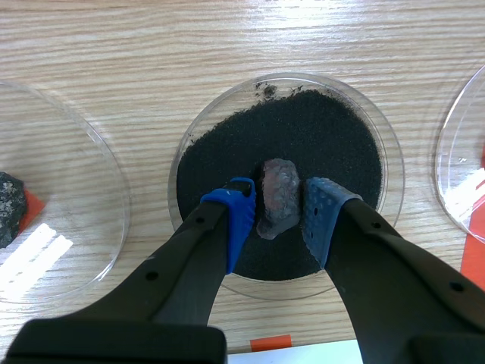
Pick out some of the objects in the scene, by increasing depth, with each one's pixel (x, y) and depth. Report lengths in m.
1. black rock: [13, 199]; 0.109 m
2. clear petri dish: [242, 97]; 0.119 m
3. black powder: [315, 131]; 0.122 m
4. clear petri dish: [79, 232]; 0.129 m
5. clear petri dish: [460, 153]; 0.132 m
6. red tape: [284, 341]; 0.153 m

